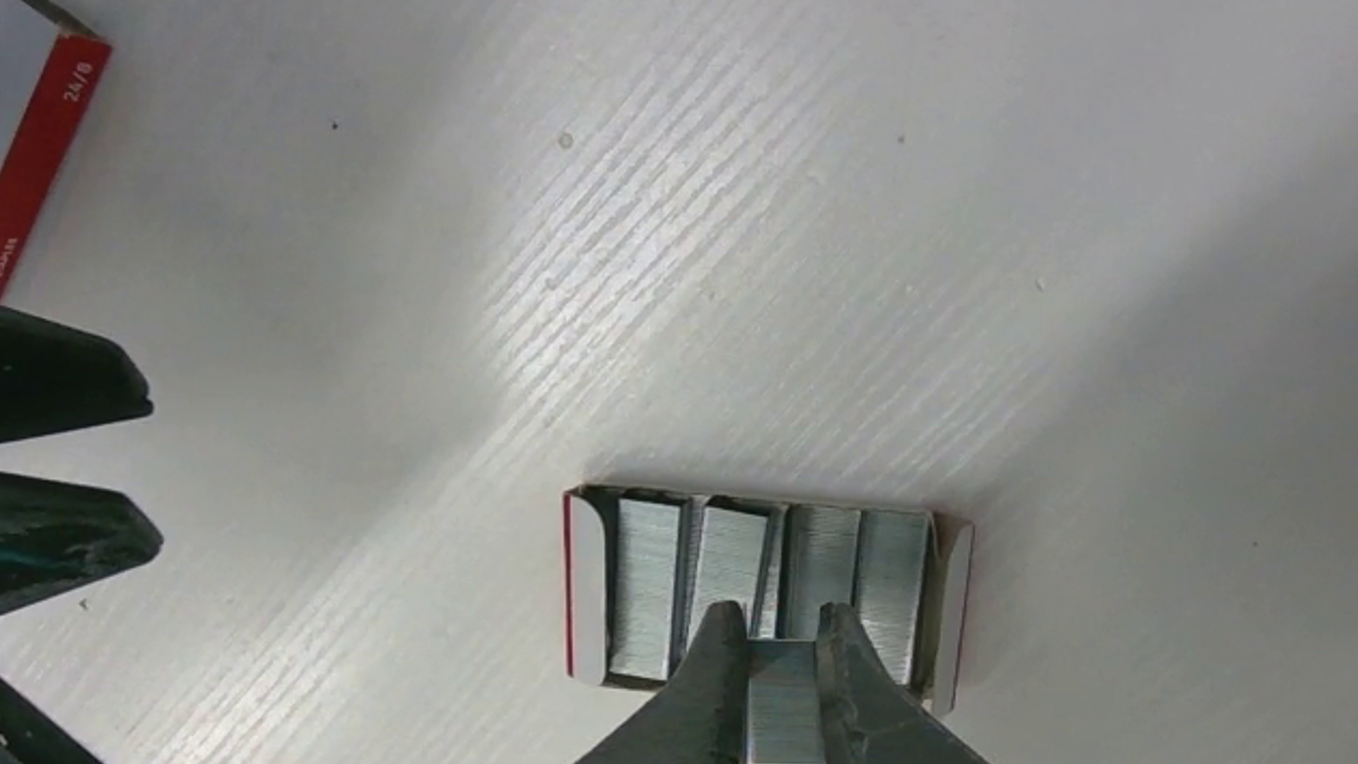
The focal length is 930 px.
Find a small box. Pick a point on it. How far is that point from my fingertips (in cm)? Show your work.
Where the fingertips would meet: pixel (786, 620), depth ≈ 15.0 cm
Small box: pixel (670, 549), depth ≈ 17.8 cm
Ahead = object depth - fingertip depth = 17.8 - 15.0 = 2.8 cm
Right of the fingertips ≈ -2.2 cm
Down from the fingertips ≈ -1.0 cm
Distance = sqrt(ahead^2 + right^2 + down^2) = sqrt(2.8^2 + (-2.2)^2 + (-1.0)^2) = 3.7 cm
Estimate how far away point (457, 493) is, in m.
0.19
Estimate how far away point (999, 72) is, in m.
0.15
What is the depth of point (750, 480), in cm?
17.9
